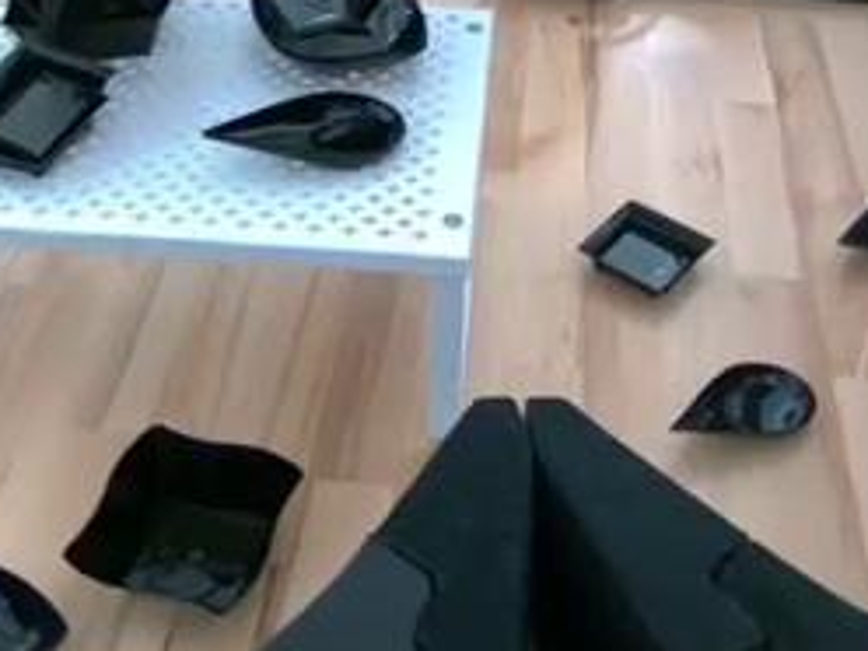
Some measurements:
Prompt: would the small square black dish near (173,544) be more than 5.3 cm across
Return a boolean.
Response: true

